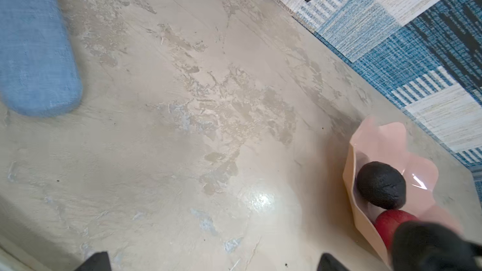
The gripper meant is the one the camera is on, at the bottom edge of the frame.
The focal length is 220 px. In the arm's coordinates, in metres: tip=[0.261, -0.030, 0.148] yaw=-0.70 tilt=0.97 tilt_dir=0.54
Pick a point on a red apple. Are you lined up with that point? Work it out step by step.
Red apple: at (391, 218)
Where the gripper would land if lowered straight down: (148, 258)
Gap right in the image ≈ 0.346 m
Gap up in the image ≈ 0.046 m
Image right, in the arm's axes = (cos(yaw), sin(yaw)) = (cos(-0.70), sin(-0.70)) = (0.765, -0.644)
Image up, in the arm's axes = (-sin(yaw), cos(yaw)) = (0.644, 0.765)
Move = gap right · image right + gap up · image up = 0.346 · (0.765, -0.644) + 0.046 · (0.644, 0.765) = (0.294, -0.188) m
Target = tip + move = (0.261, -0.030) + (0.294, -0.188) = (0.555, -0.218) m
Length of the move = √(0.294² + (-0.188)²) = 0.349 m
Lined up (within 0.02 m)? 0.349 ≥ 0.02, so no
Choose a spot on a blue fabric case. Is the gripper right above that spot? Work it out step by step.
Blue fabric case: at (28, 42)
Where the gripper would land if lowered straight down: (148, 258)
Gap right in the image ≈ -0.128 m
Gap up in the image ≈ 0.159 m
Image right, in the arm's axes = (cos(yaw), sin(yaw)) = (cos(-0.70), sin(-0.70)) = (0.765, -0.644)
Image up, in the arm's axes = (-sin(yaw), cos(yaw)) = (0.644, 0.765)
Move = gap right · image right + gap up · image up = -0.128 · (0.765, -0.644) + 0.159 · (0.644, 0.765) = (0.004, 0.204) m
Target = tip + move = (0.261, -0.030) + (0.004, 0.204) = (0.265, 0.174) m
Length of the move = √(0.004² + 0.204²) = 0.204 m
Lined up (within 0.02 m)? 0.204 ≥ 0.02, so no
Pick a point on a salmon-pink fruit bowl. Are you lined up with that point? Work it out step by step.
Salmon-pink fruit bowl: at (376, 142)
Where the gripper would land if lowered straight down: (148, 258)
Gap right in the image ≈ 0.371 m
Gap up in the image ≈ 0.169 m
Image right, in the arm's axes = (cos(yaw), sin(yaw)) = (cos(-0.70), sin(-0.70)) = (0.765, -0.644)
Image up, in the arm's axes = (-sin(yaw), cos(yaw)) = (0.644, 0.765)
Move = gap right · image right + gap up · image up = 0.371 · (0.765, -0.644) + 0.169 · (0.644, 0.765) = (0.393, -0.110) m
Target = tip + move = (0.261, -0.030) + (0.393, -0.110) = (0.654, -0.140) m
Length of the move = √(0.393² + (-0.110)²) = 0.408 m
Lined up (within 0.02 m)? 0.408 ≥ 0.02, so no
